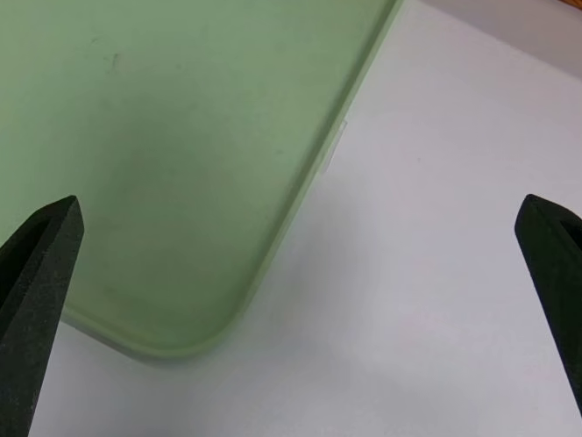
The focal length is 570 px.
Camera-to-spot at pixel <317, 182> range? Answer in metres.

~0.264 metres.

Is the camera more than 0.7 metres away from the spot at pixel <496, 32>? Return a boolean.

False

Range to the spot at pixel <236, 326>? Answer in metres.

~0.237 metres.

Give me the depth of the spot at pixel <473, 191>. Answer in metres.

~0.274 metres.

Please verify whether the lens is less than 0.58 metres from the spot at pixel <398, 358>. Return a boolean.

True

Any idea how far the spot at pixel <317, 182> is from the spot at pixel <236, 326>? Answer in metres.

~0.076 metres.

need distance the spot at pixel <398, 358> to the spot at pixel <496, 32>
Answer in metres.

~0.177 metres.

